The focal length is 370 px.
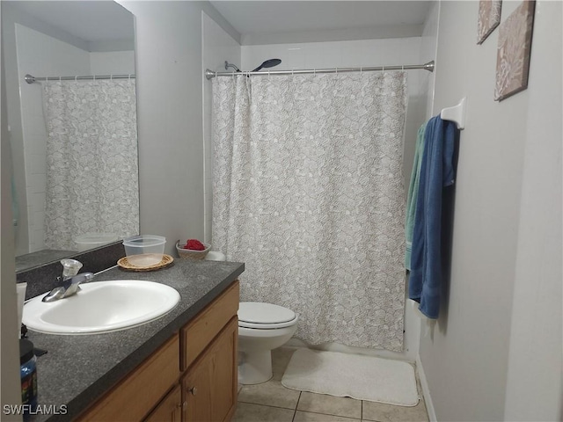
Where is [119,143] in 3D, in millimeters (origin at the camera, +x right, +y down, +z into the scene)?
(-715, -296, 1641)

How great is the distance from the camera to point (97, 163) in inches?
60.1

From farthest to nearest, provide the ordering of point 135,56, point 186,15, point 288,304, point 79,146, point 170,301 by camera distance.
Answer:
point 288,304, point 186,15, point 135,56, point 79,146, point 170,301

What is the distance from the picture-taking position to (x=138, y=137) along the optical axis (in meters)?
1.77

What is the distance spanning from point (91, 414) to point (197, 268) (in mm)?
815

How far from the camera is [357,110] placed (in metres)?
2.27

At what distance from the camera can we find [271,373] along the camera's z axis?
227 centimetres

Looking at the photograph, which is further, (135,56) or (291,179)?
(291,179)

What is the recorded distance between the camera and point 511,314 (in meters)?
0.88

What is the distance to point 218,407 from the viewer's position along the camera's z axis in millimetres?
1526

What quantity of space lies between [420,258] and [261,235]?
1.07m

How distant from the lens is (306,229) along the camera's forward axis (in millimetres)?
2436

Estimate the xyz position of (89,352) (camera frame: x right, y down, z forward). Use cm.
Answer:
(-44, 33, 86)

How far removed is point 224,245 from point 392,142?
127 centimetres

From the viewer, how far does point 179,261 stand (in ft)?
5.44

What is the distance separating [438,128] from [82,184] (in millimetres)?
1469

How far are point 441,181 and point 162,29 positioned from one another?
1.54 meters

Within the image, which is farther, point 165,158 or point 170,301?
point 165,158

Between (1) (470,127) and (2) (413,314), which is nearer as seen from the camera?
(1) (470,127)

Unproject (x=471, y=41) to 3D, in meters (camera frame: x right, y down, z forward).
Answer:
(0.70, -0.63, 1.38)

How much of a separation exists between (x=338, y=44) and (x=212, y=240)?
1742mm

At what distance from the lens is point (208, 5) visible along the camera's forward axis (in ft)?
7.81

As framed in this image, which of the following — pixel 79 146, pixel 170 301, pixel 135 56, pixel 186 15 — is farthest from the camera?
pixel 186 15
